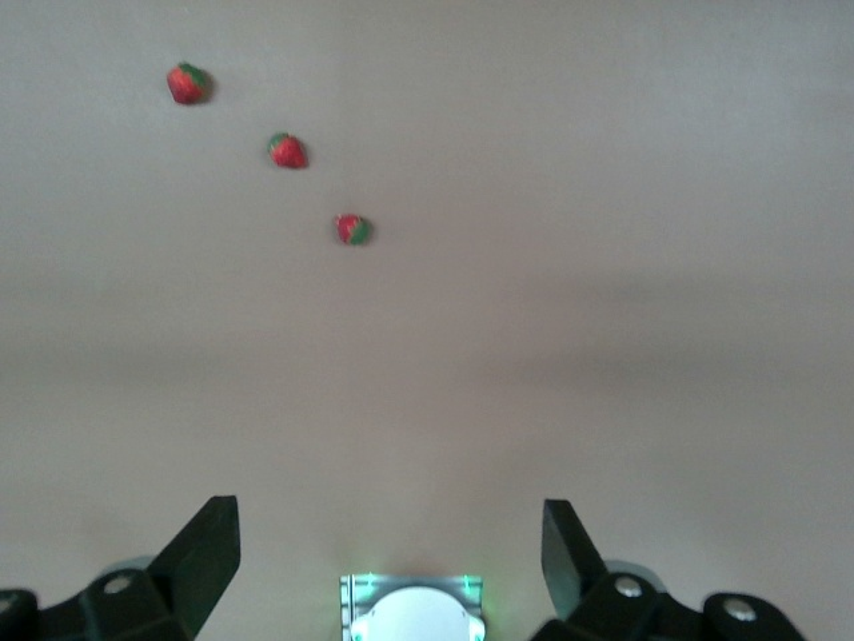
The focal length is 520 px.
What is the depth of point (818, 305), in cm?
59.2
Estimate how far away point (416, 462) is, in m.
0.649
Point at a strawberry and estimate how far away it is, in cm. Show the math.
Pixel: (286, 150)
Edges: (268, 150), (302, 150)
Size in the image = 302 - 268 = 34 px
Real size: about 3.3 cm
Distance from the camera = focal length * real size / size in the image = 520 * 3.3 / 34 = 50.5 cm
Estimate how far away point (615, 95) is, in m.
0.520
